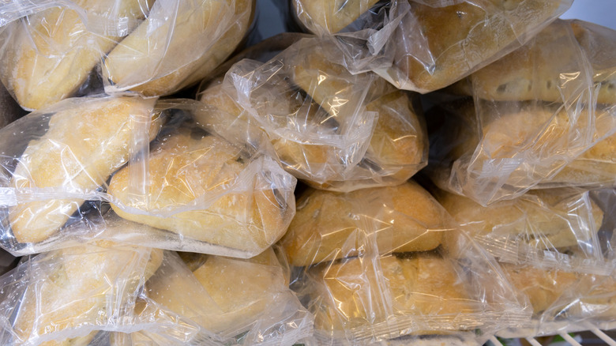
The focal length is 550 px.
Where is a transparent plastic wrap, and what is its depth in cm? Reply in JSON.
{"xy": [324, 117], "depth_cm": 50.3}
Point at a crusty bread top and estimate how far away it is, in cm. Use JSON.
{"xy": [362, 223], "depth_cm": 55.6}
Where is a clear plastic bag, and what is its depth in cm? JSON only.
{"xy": [394, 270], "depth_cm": 55.9}
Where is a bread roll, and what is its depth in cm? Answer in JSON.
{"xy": [206, 194], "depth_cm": 45.2}
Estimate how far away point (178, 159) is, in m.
0.46
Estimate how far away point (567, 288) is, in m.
0.59
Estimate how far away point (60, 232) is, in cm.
45.6
